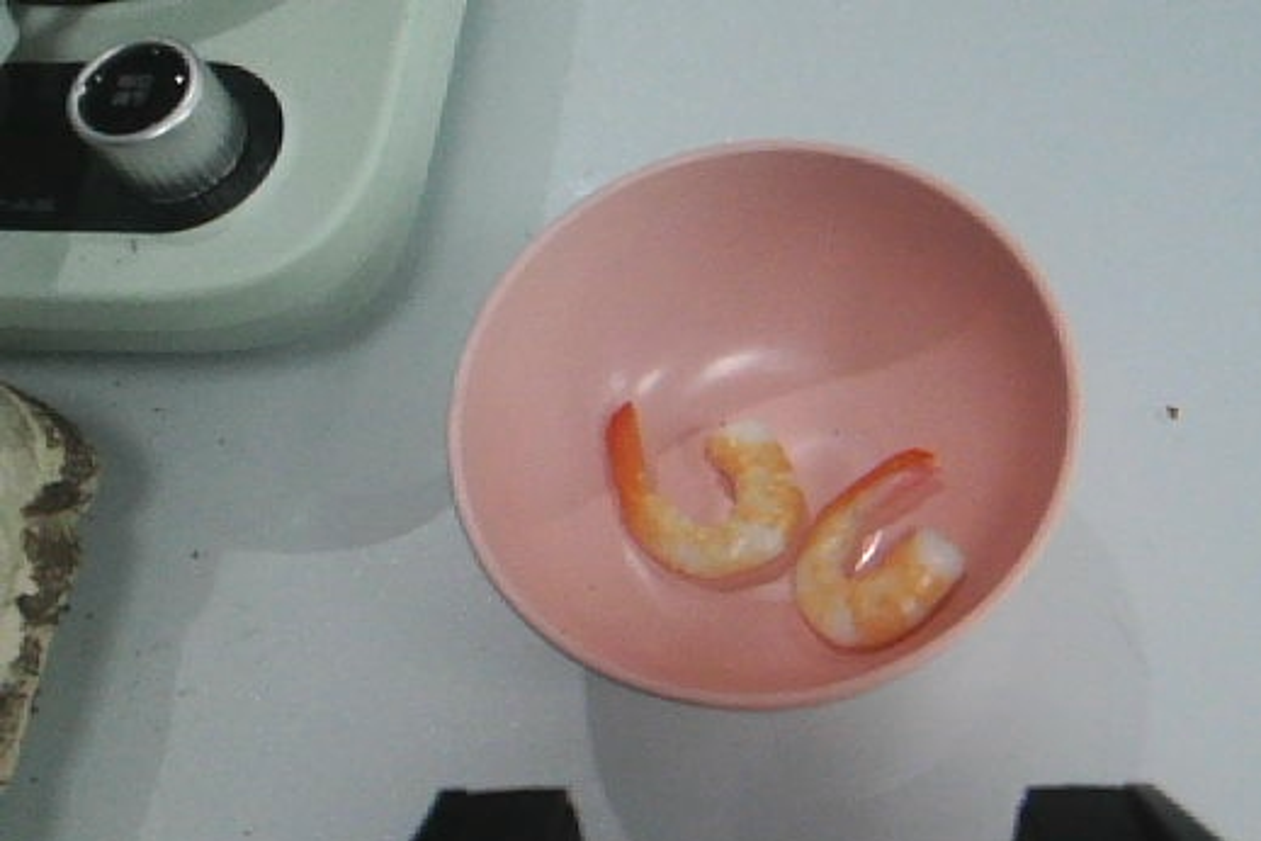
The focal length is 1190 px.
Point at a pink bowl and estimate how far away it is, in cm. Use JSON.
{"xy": [807, 290], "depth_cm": 30.7}
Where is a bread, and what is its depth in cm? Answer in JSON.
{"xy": [44, 455], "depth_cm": 28.5}
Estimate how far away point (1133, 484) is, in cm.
30.7
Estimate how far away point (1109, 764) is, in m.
0.280
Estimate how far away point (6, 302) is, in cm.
29.0
